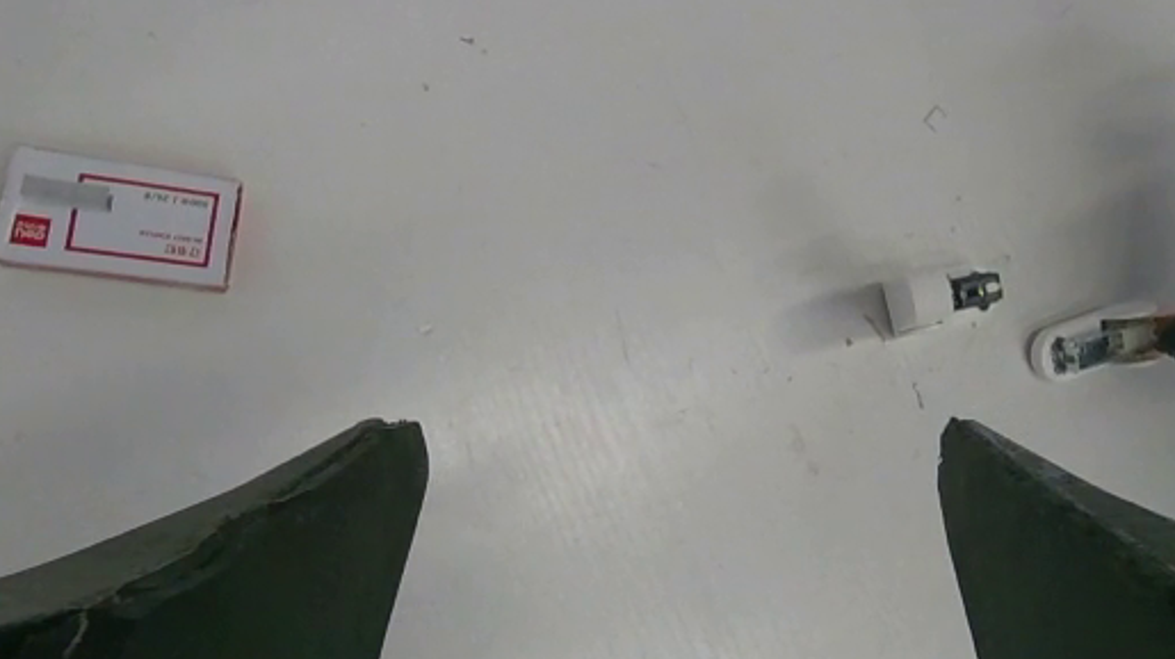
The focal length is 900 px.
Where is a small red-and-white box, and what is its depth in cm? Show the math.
Location: (76, 215)
Endpoints: (108, 275), (125, 164)
Apparent span = √((125 − 108)² + (275 − 164)²) = 112 px
Physical span ≈ 3.8 cm
Distance = focal length × physical span ÷ apparent span = 900 × 3.8 ÷ 112 = 30.5 cm
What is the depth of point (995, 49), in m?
0.469
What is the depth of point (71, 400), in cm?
29.2
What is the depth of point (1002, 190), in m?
0.454
